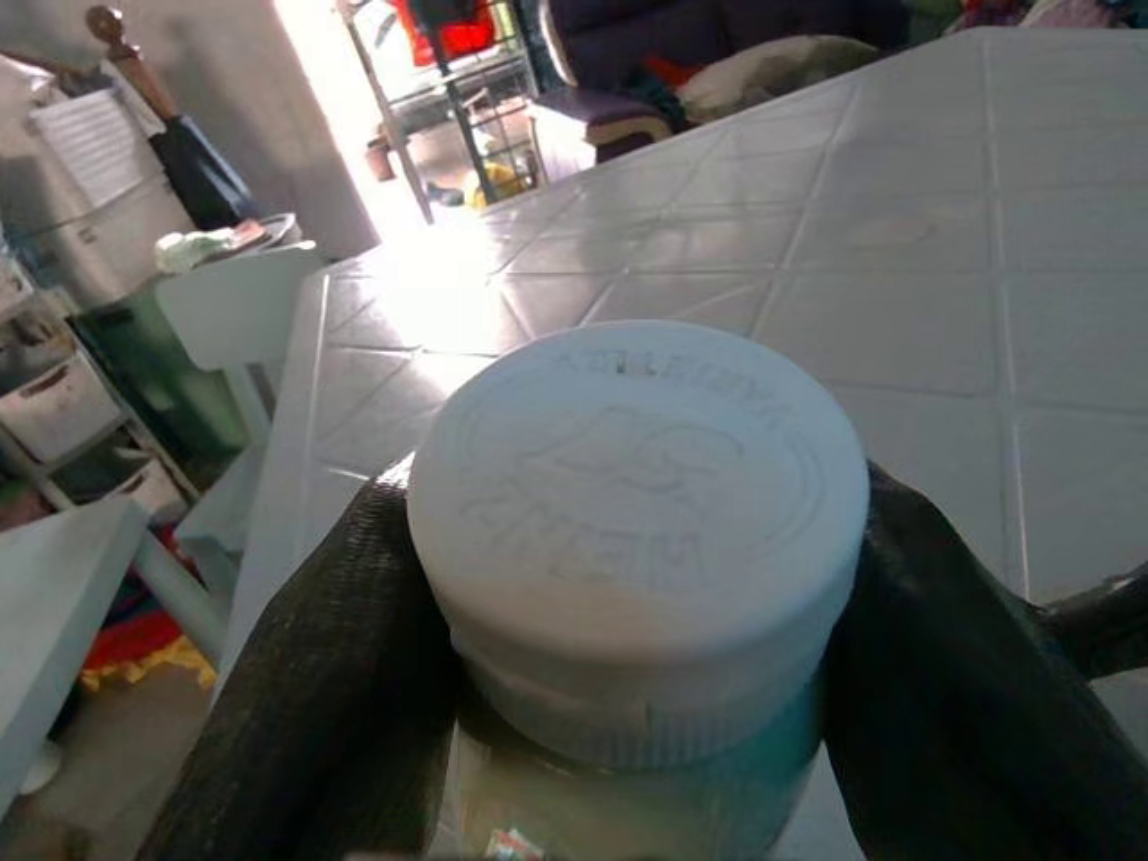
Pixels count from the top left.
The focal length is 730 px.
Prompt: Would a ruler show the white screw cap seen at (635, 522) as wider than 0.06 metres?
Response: no

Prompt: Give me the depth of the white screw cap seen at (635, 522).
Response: Maybe 5.9 centimetres.

